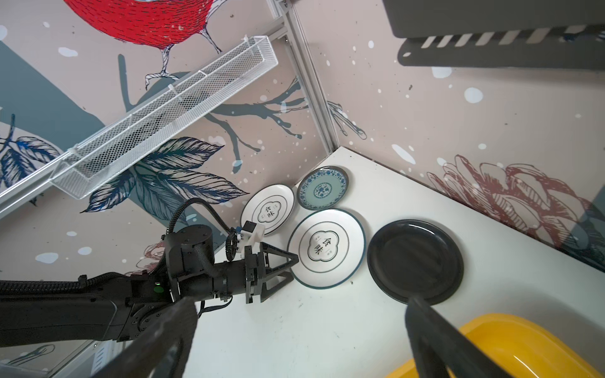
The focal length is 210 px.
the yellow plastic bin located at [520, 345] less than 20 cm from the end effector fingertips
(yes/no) No
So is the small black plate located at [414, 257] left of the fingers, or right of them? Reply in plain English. Hmm, right.
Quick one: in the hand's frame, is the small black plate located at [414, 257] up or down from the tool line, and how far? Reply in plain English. The gripper should go 19.3 cm down.
